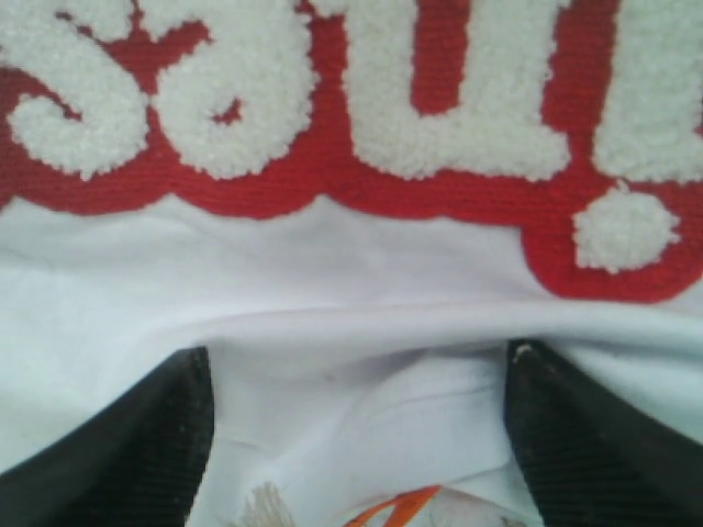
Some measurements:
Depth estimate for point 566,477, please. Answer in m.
Around 0.091 m
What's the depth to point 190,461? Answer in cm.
Around 10.6 cm
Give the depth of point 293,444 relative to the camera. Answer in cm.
Around 13.6 cm
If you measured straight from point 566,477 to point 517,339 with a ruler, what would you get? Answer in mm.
Around 30 mm
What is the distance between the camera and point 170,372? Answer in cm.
Around 10.2 cm
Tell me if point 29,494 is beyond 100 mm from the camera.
No
